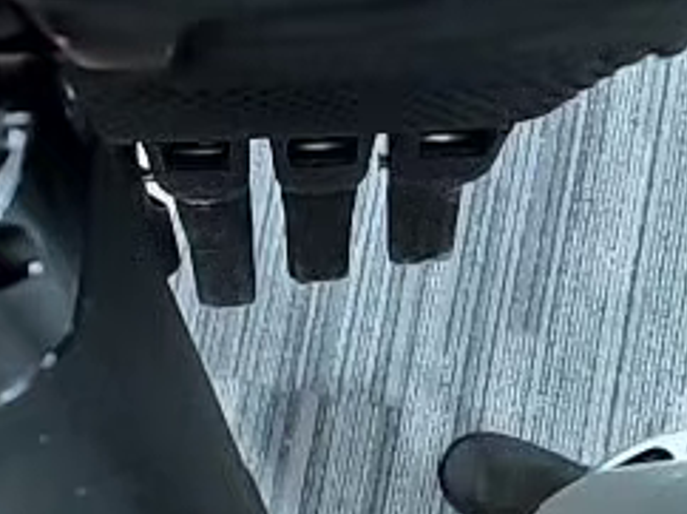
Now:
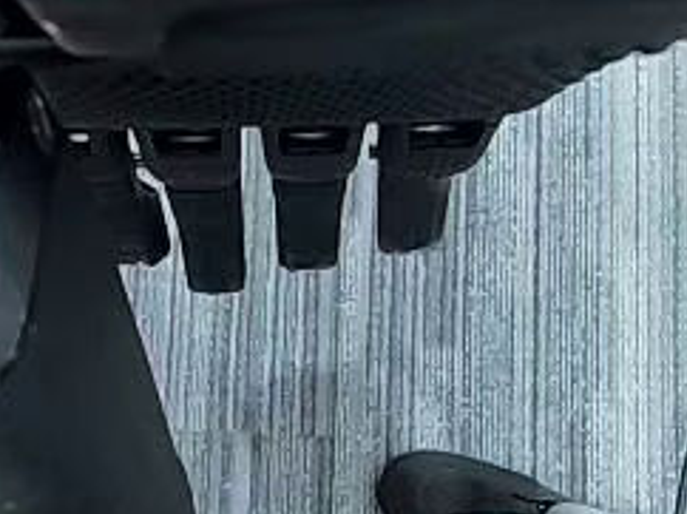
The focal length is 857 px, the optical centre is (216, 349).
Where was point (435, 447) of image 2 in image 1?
[504, 431]
